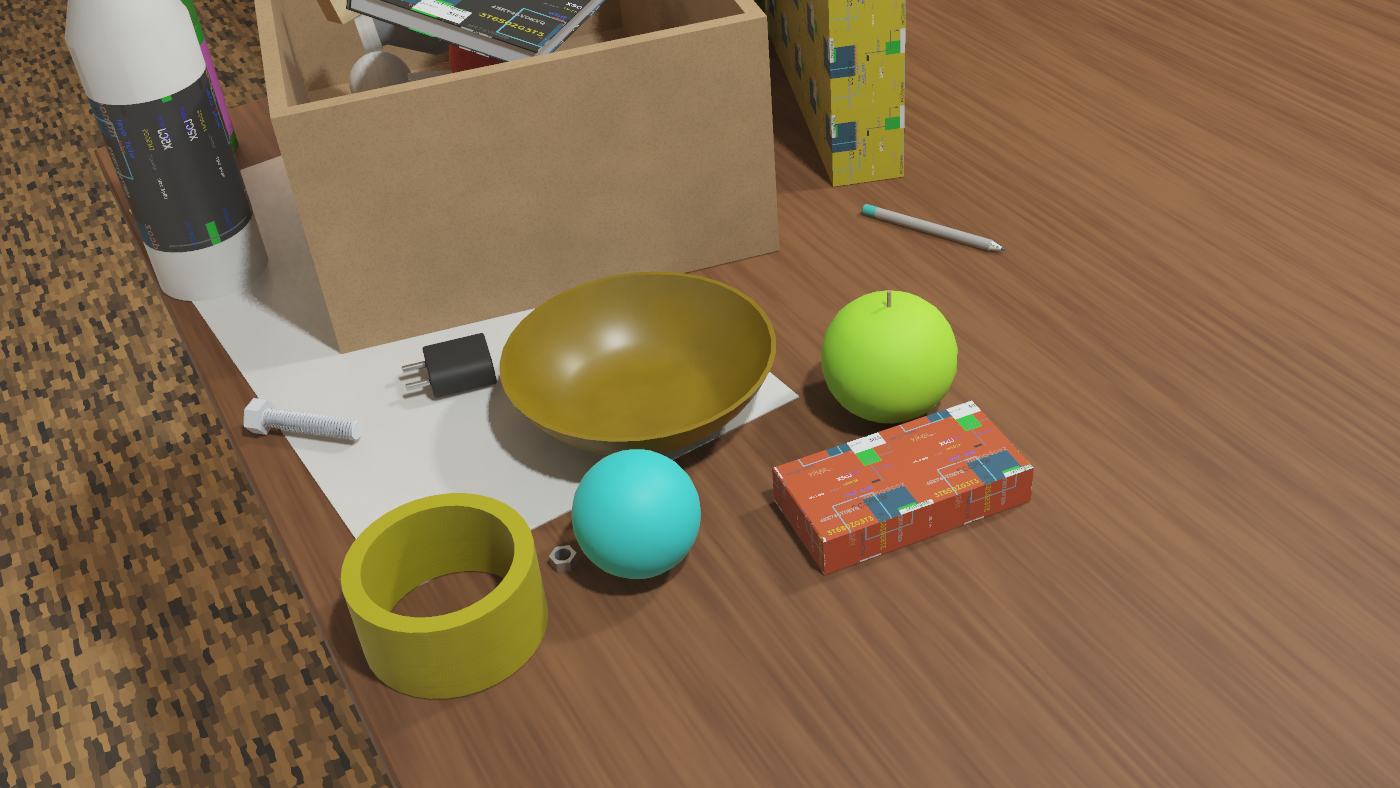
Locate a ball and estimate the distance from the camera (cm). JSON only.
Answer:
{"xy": [636, 514], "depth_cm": 70.3}

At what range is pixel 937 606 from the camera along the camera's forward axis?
0.71m

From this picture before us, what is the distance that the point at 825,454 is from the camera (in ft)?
2.53

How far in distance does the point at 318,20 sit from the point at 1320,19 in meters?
0.83

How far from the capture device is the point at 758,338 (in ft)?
2.77

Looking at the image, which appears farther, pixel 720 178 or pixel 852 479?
pixel 720 178

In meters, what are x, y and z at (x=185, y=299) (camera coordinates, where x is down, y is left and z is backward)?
(-0.065, 0.355, -0.984)

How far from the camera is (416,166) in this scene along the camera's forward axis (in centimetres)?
85.8

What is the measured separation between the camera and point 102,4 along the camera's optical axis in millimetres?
859

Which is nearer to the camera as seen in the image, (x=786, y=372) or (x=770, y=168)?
(x=786, y=372)

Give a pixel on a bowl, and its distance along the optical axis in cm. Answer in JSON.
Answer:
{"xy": [638, 361], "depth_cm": 88.2}

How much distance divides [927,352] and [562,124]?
0.877ft

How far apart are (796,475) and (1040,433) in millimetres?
151

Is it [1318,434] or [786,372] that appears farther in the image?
[786,372]

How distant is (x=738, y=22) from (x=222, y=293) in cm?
40.4

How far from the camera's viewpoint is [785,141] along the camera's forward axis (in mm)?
1092

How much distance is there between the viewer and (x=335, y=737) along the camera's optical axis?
160.4cm

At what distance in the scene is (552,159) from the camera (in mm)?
882

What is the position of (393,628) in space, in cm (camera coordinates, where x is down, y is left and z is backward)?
(11.0, 14.3, -66.6)
